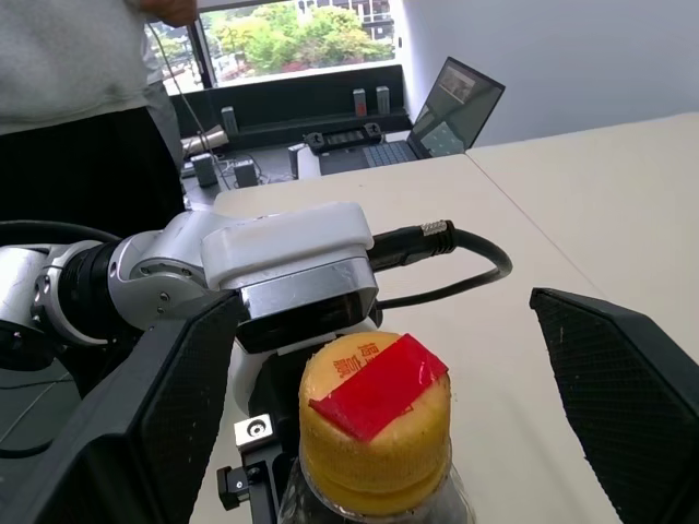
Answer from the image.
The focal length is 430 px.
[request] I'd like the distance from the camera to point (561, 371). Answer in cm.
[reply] 9.2cm.
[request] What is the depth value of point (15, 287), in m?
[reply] 0.252m.
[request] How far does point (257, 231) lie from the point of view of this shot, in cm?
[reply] 11.3cm.
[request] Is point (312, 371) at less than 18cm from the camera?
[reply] Yes.
